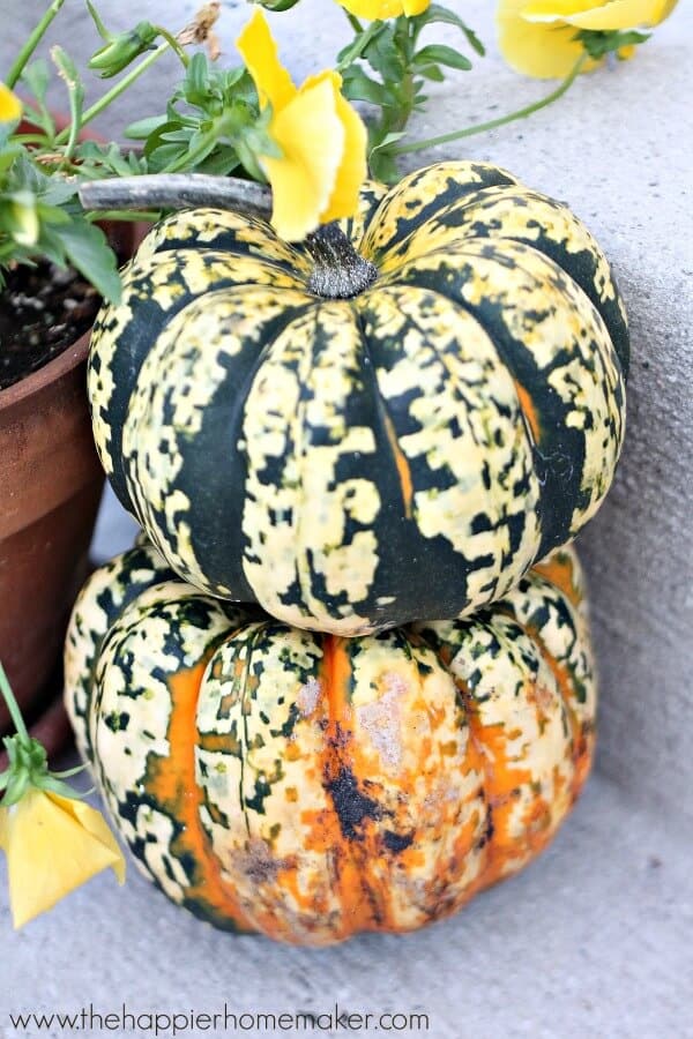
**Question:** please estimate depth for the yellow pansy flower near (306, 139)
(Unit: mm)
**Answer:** About 391 millimeters

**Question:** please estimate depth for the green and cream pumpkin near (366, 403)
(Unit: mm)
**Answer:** About 423 millimeters

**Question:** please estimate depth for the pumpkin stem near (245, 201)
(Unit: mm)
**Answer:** About 437 millimeters

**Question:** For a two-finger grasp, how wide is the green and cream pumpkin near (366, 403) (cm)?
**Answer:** About 13.9 centimeters

